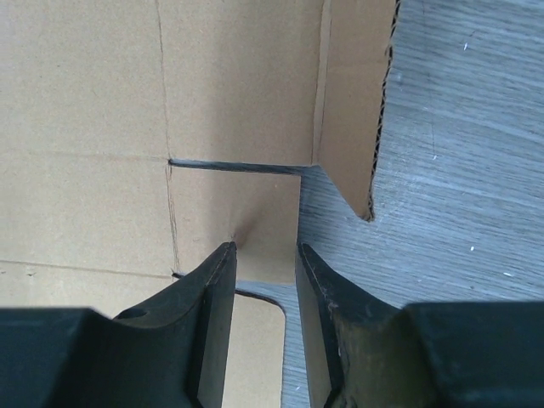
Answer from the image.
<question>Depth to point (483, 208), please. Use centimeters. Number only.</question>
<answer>13.8</answer>
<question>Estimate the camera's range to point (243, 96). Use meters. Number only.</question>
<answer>0.130</answer>
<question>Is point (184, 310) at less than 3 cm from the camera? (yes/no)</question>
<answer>no</answer>
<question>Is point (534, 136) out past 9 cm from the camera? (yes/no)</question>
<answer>yes</answer>
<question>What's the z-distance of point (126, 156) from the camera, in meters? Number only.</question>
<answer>0.144</answer>
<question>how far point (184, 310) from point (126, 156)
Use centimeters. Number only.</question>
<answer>9.3</answer>
